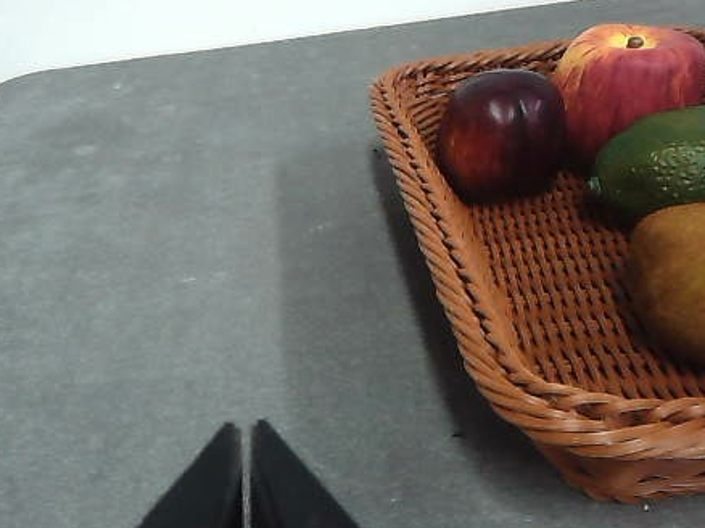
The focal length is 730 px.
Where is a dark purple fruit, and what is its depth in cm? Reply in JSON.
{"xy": [504, 132], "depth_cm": 34.6}
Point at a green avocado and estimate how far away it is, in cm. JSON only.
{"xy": [680, 160], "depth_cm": 30.6}
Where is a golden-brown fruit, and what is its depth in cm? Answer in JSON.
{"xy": [696, 280], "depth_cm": 24.0}
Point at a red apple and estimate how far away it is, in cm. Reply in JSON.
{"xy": [631, 71], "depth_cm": 34.1}
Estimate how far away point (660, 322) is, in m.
0.258
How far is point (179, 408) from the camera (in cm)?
29.7
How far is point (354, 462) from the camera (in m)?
0.262
